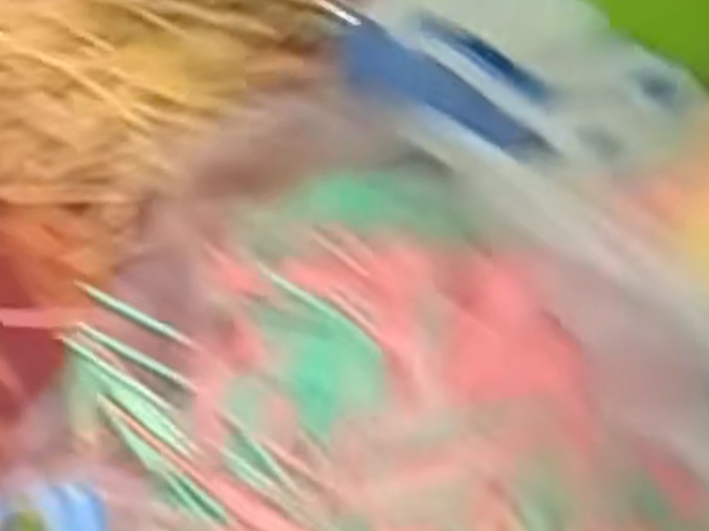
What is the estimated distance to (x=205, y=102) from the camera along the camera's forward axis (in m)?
0.659

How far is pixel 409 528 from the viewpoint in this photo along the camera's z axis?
476 millimetres

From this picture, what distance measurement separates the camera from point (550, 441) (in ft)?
1.596

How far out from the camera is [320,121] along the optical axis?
0.567m

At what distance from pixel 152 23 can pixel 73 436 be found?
0.932 feet

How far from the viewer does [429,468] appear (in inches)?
19.40

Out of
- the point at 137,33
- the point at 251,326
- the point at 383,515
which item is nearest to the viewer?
the point at 383,515

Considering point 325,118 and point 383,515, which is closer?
point 383,515

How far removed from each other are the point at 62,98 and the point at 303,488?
285 millimetres

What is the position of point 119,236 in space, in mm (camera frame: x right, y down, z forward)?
(-128, -16, 595)

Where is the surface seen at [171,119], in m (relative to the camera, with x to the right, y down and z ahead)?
(-0.107, -0.084, 0.644)

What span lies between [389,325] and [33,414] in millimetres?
179

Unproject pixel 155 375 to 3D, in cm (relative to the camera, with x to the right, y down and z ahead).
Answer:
(-9.9, 5.4, 53.6)

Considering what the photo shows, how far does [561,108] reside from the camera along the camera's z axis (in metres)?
0.606

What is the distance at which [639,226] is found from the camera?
504 millimetres

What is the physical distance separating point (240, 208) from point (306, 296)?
75 millimetres

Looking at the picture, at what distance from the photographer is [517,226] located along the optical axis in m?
0.517

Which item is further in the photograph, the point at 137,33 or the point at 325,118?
the point at 137,33

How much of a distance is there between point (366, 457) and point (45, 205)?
239mm

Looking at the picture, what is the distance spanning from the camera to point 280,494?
492 mm

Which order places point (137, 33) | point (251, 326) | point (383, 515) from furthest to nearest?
point (137, 33) → point (251, 326) → point (383, 515)

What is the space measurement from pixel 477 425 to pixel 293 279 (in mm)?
125
